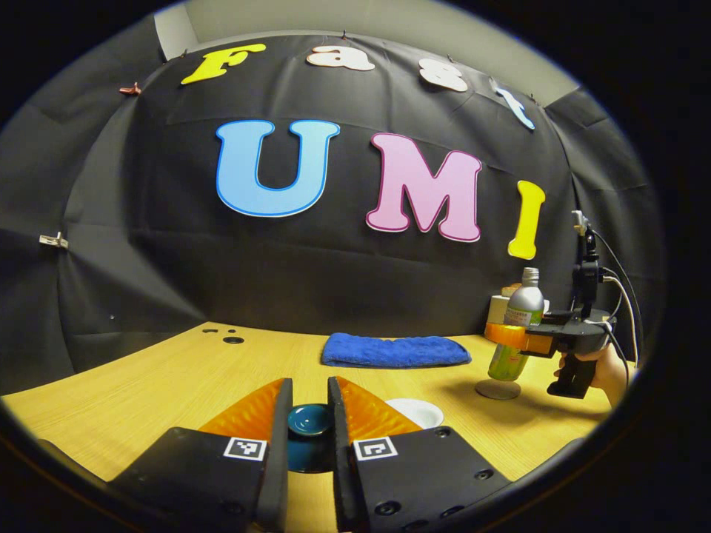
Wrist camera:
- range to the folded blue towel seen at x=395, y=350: 51 centimetres
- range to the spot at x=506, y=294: 68 centimetres
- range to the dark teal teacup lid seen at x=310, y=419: 10 centimetres
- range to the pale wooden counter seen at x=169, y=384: 22 centimetres
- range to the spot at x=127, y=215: 43 centimetres
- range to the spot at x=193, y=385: 24 centimetres
